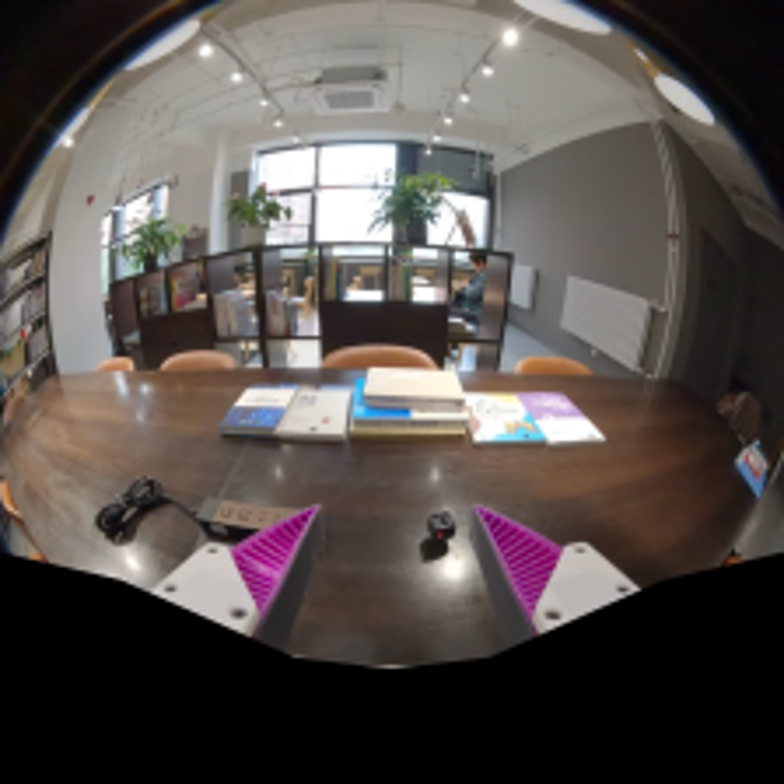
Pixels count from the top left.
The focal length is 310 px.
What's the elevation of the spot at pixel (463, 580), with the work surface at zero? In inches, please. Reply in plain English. The spot at pixel (463, 580) is 0.0in above the work surface.
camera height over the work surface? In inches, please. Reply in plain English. The camera is 16.3in above the work surface.
